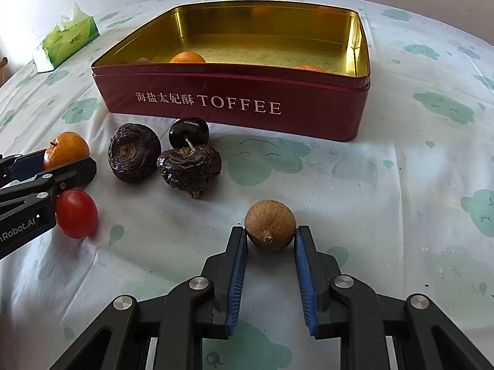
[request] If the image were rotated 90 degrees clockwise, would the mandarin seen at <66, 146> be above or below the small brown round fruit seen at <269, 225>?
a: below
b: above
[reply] b: above
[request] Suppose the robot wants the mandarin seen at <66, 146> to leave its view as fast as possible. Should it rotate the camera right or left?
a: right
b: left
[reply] a: right
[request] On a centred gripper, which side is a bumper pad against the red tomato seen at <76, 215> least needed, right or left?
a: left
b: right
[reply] b: right
